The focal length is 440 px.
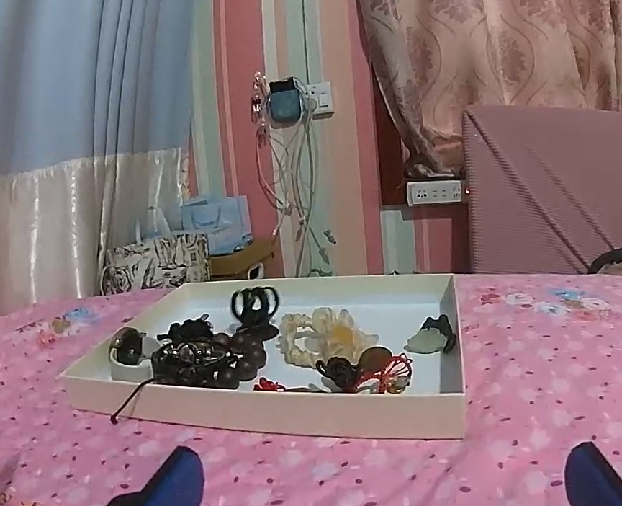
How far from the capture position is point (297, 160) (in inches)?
48.17

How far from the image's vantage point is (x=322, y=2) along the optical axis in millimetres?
1101

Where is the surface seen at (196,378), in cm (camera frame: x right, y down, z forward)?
(-9.3, 9.6, 33.3)

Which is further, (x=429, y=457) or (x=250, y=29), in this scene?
(x=250, y=29)

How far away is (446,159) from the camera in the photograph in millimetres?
1141

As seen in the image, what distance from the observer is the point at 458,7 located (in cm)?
97.4

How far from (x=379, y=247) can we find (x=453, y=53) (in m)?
0.572

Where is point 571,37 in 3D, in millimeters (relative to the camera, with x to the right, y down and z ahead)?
(662, -616, 946)

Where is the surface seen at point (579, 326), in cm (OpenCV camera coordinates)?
(24.6, 6.2, 35.1)

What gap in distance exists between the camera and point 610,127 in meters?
0.944

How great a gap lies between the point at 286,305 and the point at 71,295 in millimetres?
509

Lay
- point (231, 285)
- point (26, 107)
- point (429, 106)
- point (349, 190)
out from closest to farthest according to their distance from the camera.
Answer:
point (231, 285) < point (26, 107) < point (429, 106) < point (349, 190)

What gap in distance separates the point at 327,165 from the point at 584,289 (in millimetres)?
850

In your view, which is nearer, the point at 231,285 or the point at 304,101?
the point at 231,285

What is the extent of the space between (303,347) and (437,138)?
91.2cm

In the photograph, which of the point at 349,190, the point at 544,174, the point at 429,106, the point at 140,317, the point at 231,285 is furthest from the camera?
the point at 349,190

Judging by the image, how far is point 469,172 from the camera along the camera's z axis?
1022mm

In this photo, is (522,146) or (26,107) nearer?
(26,107)

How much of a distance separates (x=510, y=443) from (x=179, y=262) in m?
0.799

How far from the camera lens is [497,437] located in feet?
0.757

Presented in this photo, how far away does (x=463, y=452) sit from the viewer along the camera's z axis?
8.89 inches

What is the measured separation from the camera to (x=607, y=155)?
944 mm

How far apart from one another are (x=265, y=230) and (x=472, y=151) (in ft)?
2.015
